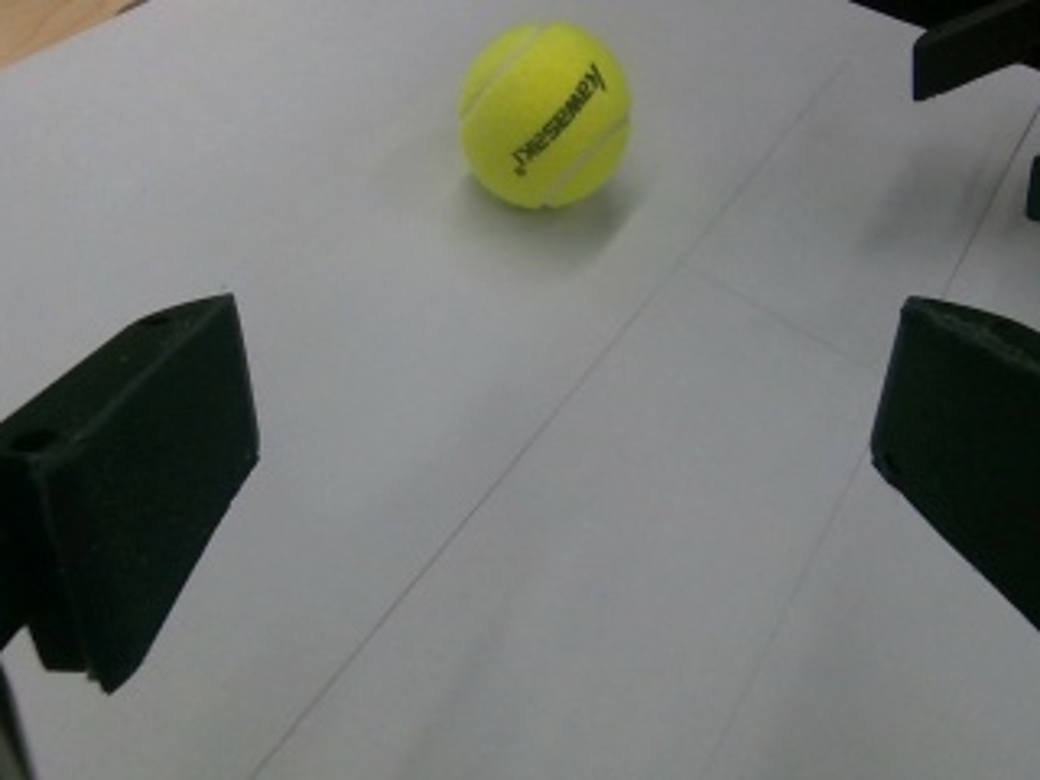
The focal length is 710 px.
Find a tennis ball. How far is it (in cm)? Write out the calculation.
Position in the image: (547, 89)
Opposite edges: (459, 115), (628, 115)
Size in pixels = 628 - 459 = 169 px
Actual size: about 6.1 cm
Distance = focal length * actual size / size in pixels = 710 * 6.1 / 169 = 25.6 cm
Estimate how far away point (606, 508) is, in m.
0.22
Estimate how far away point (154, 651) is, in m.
0.18
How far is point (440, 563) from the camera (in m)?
0.20
